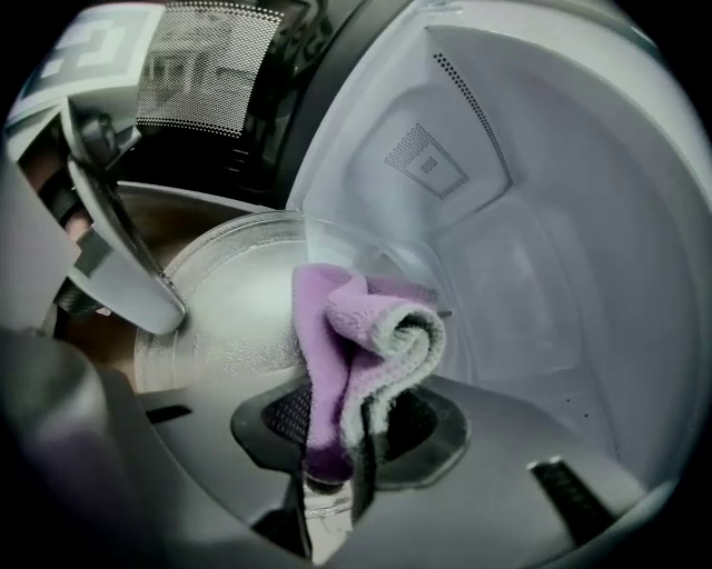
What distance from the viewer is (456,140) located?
13.5 cm

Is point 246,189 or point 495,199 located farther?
point 495,199

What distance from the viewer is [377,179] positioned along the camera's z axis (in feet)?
0.581

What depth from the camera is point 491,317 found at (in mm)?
231

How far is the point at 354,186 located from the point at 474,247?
229 millimetres

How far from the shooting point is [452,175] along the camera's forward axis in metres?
0.191

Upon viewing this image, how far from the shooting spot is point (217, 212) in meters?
0.149

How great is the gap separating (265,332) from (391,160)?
209mm

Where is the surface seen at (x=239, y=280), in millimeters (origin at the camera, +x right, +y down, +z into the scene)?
(-93, -2, 119)

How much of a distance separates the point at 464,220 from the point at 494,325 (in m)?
0.183

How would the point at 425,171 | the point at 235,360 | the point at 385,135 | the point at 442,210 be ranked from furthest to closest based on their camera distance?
the point at 442,210, the point at 425,171, the point at 385,135, the point at 235,360

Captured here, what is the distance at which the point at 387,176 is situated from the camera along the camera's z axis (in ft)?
0.586

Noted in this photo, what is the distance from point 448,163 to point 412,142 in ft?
0.217

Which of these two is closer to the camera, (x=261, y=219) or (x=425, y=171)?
(x=261, y=219)

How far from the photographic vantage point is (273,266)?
130 millimetres

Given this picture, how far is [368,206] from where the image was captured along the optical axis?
0.200 m

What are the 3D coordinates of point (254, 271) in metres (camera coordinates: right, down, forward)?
(-0.083, -0.009, 0.124)

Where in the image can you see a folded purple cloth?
(356, 345)

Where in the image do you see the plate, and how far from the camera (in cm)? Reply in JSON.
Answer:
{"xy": [234, 323], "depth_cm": 11.1}
